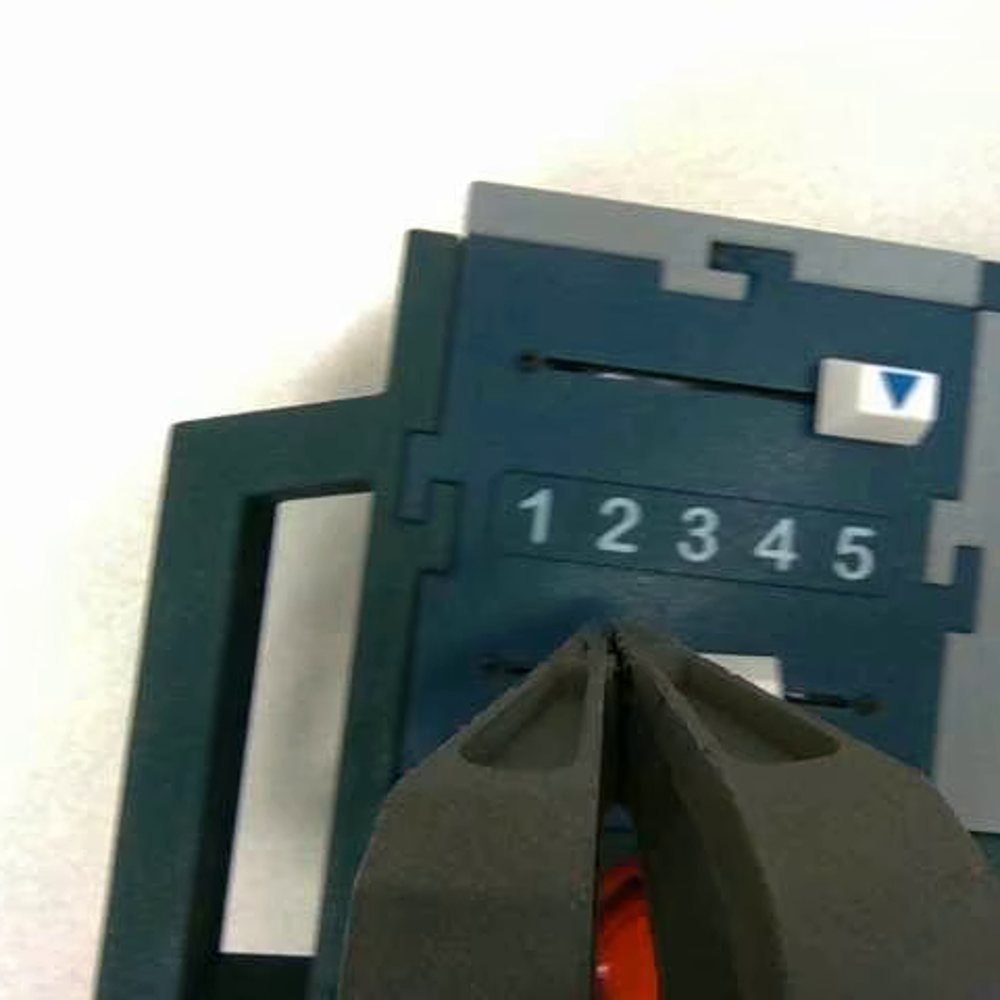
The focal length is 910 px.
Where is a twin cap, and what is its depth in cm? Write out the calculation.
Pixel: (876, 398)
Edge pixels: (817, 395), (936, 412)
Size in the image = sqrt((936 - 817)^2 + (412 - 395)^2) = 120 px
Actual size ≈ 2.0 cm
Depth = focal length * actual size / size in the image = 910 * 2.0 / 120 = 15.2 cm
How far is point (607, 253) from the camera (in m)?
0.17
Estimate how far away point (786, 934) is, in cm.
6.9
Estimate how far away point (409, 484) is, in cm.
16.2
